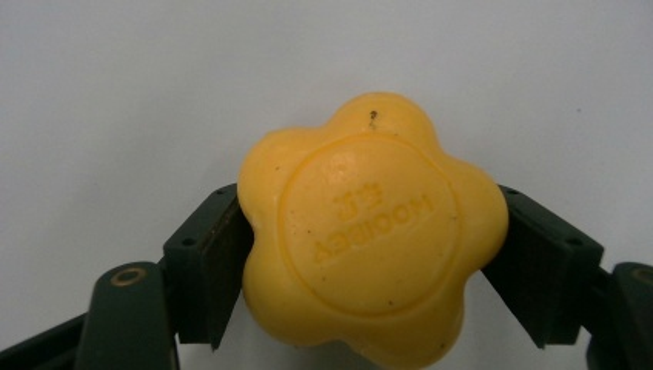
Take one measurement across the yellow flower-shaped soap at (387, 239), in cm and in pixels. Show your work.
Actual size ≈ 5.3 cm
Edges: (242, 169), (466, 278)
Size in the image = √((466 - 242)² + (278 - 169)²) = 249 px
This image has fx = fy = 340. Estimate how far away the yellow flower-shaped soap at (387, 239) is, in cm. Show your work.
Distance = focal length · actual size / size in the image = 340 · 5.3 / 249 = 7.2 cm
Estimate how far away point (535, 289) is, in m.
0.07
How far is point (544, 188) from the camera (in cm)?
10.5
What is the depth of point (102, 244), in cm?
10.7
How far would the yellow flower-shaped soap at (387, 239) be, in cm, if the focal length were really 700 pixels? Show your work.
Distance = focal length · actual size / size in the image = 700 · 5.3 / 249 = 14.9 cm
